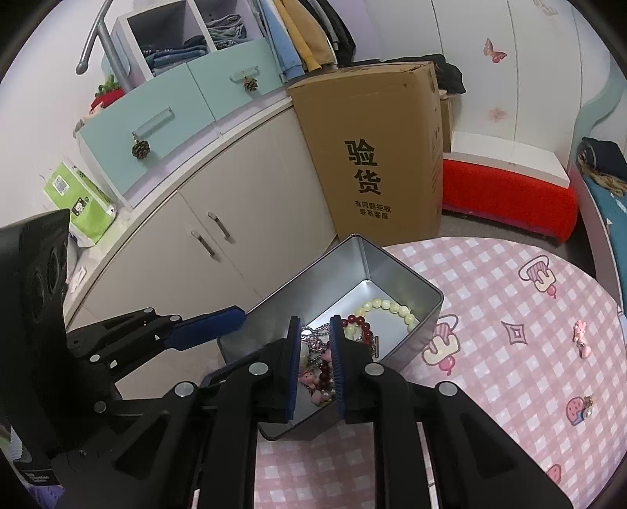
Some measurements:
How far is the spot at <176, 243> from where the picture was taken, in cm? 55.5 centimeters
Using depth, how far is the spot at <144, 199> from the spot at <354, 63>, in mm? 1156 millimeters
